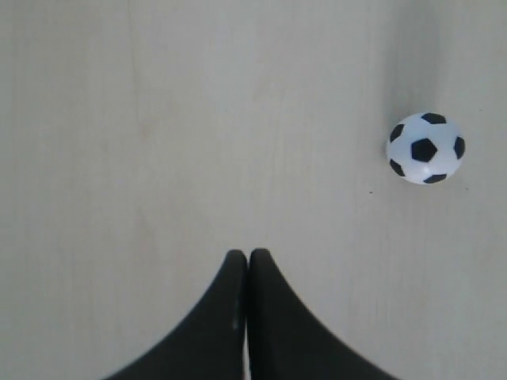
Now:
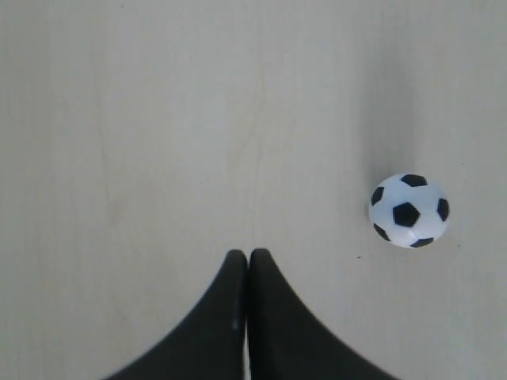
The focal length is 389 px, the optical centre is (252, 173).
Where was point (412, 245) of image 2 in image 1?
[425, 181]
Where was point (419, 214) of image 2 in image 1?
[436, 150]
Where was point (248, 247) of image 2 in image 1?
[268, 178]
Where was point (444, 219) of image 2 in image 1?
[458, 157]
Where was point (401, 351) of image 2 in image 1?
[405, 279]
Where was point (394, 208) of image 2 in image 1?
[412, 144]
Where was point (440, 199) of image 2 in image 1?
[458, 138]
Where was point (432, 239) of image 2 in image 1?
[446, 175]
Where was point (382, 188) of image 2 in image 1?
[402, 125]
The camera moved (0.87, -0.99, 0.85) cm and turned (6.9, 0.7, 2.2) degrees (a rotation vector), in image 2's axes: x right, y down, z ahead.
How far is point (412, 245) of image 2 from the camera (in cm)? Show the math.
In image 1: (425, 181)
Lens distortion: small
With the camera's turn undone = (425, 181) rotated by (-6.9, -0.7, -2.2) degrees = (422, 221)
Shift in y = 221 - 245 = -24 px
Pixels from centre = 221 - 173 = 48 px
Depth = (focal length · move down - pixels from centre · move ahead) / shift = (389 · (-0.99) - 48 · 0.85) / (-24) = (-385.11 - 40.8) / (-24) = -425.91 / (-24) = 17.7 cm
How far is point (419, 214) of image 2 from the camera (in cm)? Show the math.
In image 1: (436, 150)
Lens distortion: small
With the camera's turn undone = (436, 150) rotated by (-6.9, -0.7, -2.2) degrees = (430, 190)
Shift in y = 190 - 214 = -24 px
Pixels from centre = 190 - 173 = 17 px
Depth = (focal length · move down - pixels from centre · move ahead) / shift = (389 · (-0.99) - 17 · 0.85) / (-24) = (-385.11 - 14.45) / (-24) = -399.56 / (-24) = 16.6 cm
